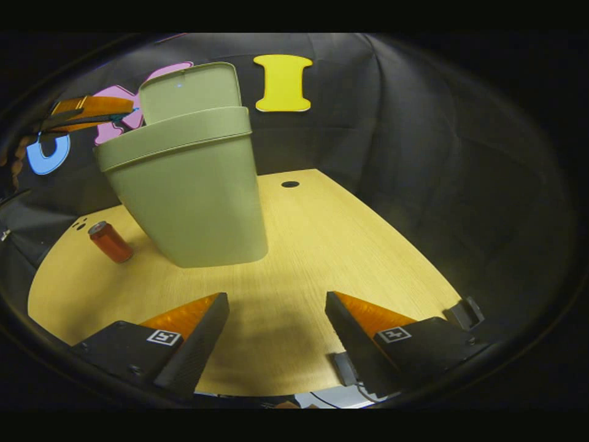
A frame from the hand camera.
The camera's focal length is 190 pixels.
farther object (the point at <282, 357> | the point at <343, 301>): The point at <282, 357>.
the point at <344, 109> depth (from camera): 482 mm.
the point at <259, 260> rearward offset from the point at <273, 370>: 153 mm.
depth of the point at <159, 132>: 127 mm.
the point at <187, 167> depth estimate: 163 mm.
